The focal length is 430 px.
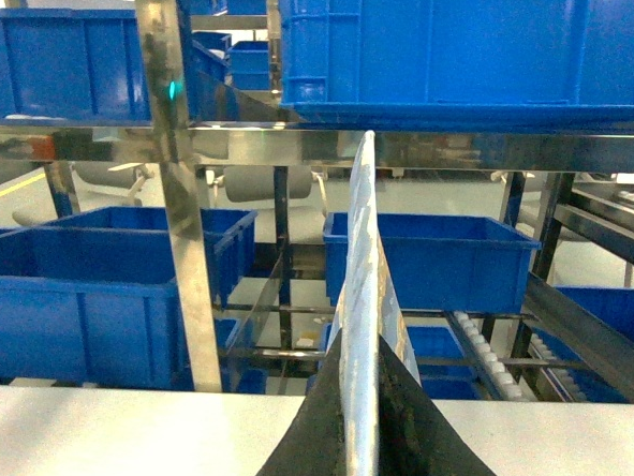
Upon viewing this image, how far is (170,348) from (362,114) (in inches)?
17.78

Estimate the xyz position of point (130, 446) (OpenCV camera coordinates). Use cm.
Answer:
(-22.0, 24.7, 50.5)

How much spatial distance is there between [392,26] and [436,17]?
0.133ft

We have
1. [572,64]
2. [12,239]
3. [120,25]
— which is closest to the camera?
[572,64]

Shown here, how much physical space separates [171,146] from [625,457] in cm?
61.2

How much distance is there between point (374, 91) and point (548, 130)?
0.18 metres

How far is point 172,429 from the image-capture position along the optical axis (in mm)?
524

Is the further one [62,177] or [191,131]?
[62,177]

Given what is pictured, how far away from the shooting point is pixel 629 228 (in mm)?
910

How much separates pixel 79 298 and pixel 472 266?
2.505 ft

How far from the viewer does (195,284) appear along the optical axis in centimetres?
51.1

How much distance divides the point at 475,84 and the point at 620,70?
0.13m

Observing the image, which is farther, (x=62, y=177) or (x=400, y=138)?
(x=62, y=177)

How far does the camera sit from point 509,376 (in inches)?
28.08

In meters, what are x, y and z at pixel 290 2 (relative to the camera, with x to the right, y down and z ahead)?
(-0.025, -0.221, 0.403)

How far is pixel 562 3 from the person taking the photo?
0.39m

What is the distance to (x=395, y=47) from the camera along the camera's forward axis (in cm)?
40.0

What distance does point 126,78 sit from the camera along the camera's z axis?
2.337ft

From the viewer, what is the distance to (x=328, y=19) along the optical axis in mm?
397

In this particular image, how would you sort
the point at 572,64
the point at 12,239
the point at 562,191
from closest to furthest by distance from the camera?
the point at 572,64
the point at 12,239
the point at 562,191

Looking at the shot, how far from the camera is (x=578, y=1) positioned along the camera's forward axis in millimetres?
386

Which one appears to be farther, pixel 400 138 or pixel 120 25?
pixel 120 25

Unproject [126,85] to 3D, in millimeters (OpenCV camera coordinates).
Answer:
(-316, -254, 716)
